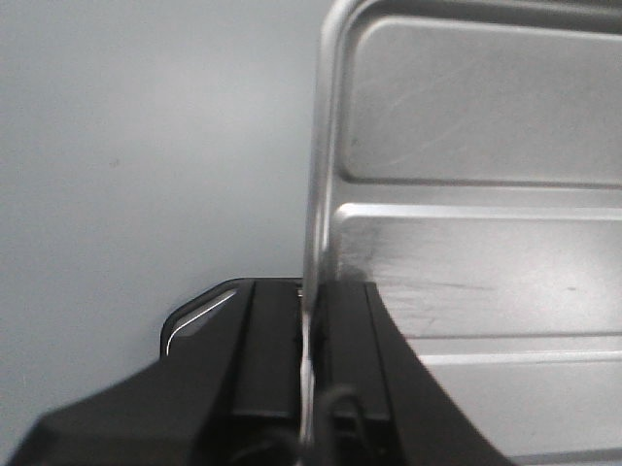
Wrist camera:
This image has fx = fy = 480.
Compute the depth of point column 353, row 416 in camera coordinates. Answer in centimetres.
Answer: 7.3 cm
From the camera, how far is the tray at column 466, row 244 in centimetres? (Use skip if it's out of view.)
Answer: 13.4 cm
